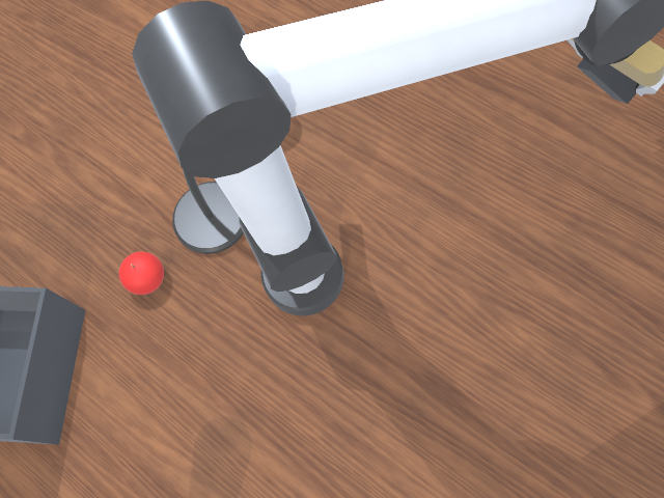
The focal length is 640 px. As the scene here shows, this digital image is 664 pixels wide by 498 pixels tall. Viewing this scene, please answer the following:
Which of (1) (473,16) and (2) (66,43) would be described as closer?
(1) (473,16)

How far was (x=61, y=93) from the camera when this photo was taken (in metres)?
1.135

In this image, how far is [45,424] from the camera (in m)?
0.885

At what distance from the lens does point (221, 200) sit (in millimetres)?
1013

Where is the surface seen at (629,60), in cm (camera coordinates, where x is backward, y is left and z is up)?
(-69.0, -32.0, 20.3)

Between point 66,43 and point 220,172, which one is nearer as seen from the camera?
point 220,172

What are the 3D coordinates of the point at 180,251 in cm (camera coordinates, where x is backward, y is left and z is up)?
(-101.0, 24.0, -0.4)

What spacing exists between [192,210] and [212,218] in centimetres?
3.6

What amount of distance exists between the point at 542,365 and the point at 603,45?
48.1cm

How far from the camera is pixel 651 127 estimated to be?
100.7 centimetres

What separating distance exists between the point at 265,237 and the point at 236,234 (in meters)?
0.287

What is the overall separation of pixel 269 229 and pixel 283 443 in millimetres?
356

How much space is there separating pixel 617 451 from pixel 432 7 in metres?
0.647

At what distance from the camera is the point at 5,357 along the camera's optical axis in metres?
0.974

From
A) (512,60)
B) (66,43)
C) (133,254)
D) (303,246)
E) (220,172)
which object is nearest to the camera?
(220,172)

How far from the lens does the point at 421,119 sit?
1.050m

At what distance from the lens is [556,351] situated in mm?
903

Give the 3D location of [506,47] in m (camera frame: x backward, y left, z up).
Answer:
(-0.544, -0.148, 0.171)

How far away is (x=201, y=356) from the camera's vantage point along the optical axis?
949mm

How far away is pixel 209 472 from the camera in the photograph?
891mm

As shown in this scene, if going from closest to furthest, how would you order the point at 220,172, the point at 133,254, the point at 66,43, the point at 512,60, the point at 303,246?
1. the point at 220,172
2. the point at 303,246
3. the point at 133,254
4. the point at 512,60
5. the point at 66,43

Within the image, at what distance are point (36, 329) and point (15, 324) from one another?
16.2 centimetres
